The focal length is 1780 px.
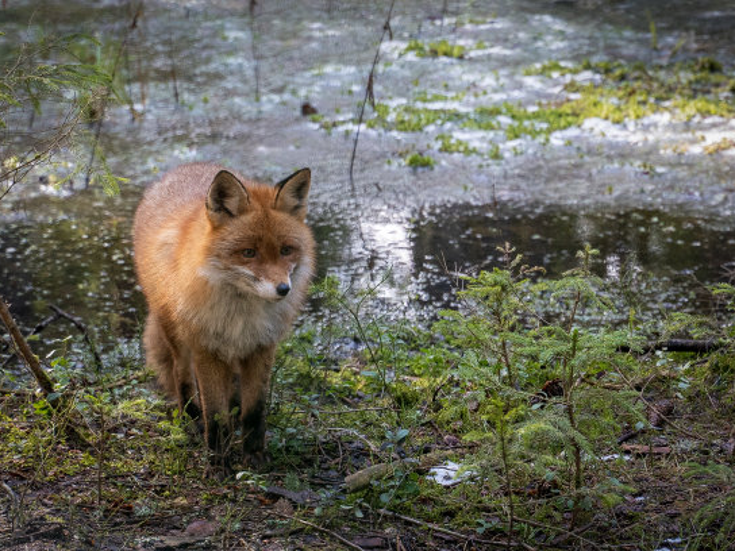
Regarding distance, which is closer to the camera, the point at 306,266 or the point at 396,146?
the point at 306,266

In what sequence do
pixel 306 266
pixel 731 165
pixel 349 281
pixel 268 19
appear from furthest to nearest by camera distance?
pixel 268 19
pixel 731 165
pixel 349 281
pixel 306 266

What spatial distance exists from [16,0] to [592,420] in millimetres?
23720

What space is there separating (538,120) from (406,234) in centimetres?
579

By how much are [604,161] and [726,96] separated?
3.73 metres

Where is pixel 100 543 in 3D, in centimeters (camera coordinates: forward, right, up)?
(721, -108, -109)

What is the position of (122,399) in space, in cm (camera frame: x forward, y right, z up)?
(1006, -139, -70)

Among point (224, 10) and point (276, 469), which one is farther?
point (224, 10)

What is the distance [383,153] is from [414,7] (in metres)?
10.0

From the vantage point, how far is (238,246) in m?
8.50

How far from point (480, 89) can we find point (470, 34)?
13.3ft

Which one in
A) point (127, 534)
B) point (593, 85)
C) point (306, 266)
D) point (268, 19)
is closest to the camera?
point (127, 534)

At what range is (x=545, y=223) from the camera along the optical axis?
1735cm

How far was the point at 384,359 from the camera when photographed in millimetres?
11172

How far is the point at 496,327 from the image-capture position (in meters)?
7.80

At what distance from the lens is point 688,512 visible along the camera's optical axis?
25.6 ft

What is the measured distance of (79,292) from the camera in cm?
1432

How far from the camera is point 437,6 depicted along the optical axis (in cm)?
3074

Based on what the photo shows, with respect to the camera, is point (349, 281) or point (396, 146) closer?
point (349, 281)

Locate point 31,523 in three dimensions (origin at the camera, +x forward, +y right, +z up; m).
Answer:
(7.34, -1.39, -1.02)

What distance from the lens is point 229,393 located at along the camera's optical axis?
9.52 m

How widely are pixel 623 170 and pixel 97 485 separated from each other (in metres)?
12.8

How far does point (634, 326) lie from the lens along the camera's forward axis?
469 inches
